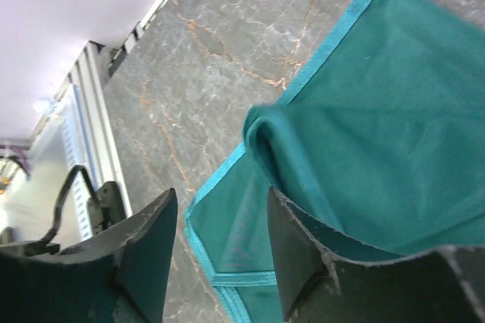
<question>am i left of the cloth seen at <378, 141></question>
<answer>Yep</answer>
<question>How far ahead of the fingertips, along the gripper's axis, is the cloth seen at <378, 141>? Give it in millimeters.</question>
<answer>35</answer>
